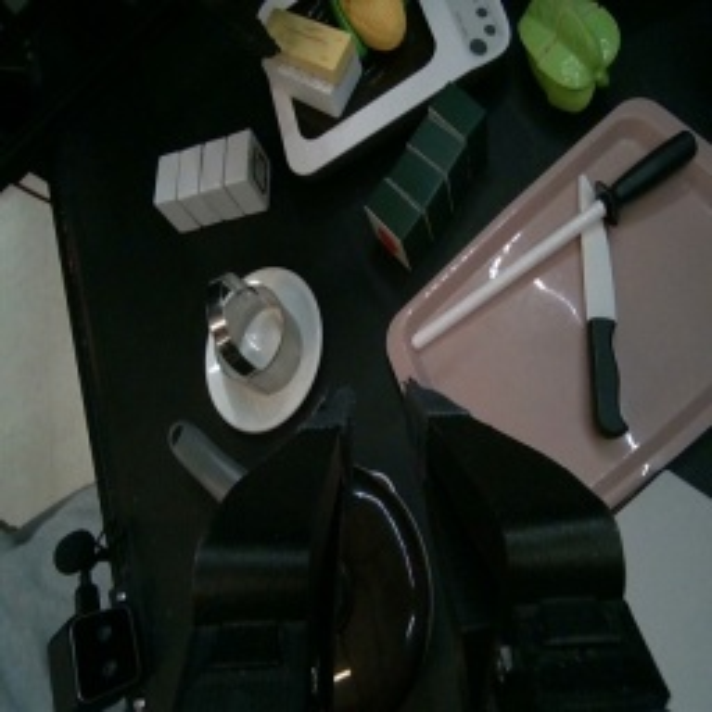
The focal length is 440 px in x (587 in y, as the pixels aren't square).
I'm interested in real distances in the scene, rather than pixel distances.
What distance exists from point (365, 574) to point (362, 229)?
0.644 feet

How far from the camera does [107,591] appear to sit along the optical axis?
352 mm

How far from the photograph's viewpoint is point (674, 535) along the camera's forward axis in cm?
23.6

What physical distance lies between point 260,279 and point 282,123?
9.8 centimetres

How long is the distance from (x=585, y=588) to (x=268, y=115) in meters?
0.422

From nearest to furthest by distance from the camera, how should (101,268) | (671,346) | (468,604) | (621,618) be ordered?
(621,618), (468,604), (671,346), (101,268)

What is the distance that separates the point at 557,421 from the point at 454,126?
0.165 m

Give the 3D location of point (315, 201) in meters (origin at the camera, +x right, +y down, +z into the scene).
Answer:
(-0.034, -0.101, 0.375)

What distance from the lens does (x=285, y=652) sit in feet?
0.224

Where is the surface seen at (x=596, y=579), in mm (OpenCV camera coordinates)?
(40, 27, 71)

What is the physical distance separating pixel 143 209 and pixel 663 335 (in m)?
0.460

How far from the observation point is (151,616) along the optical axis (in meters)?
0.331

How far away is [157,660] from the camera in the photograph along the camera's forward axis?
0.321 meters

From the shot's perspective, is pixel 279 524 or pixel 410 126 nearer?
pixel 279 524

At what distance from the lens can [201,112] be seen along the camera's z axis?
1.493 ft

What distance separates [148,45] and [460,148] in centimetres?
42.2

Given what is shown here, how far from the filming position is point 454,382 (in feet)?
0.987

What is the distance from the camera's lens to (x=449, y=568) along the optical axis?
4.31 inches

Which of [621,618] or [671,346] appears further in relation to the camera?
[671,346]

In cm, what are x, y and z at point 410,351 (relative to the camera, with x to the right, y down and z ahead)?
(3.9, -0.3, 31.0)

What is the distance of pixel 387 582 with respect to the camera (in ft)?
0.895

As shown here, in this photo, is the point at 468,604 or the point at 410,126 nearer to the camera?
the point at 468,604

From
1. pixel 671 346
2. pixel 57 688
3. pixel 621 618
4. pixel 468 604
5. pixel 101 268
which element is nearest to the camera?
pixel 621 618
